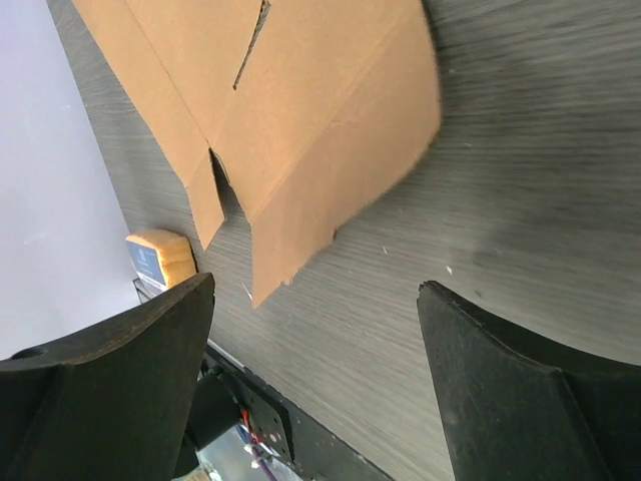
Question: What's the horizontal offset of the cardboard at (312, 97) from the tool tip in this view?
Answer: 2 mm to the left

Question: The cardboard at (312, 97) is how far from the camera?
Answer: around 188 mm

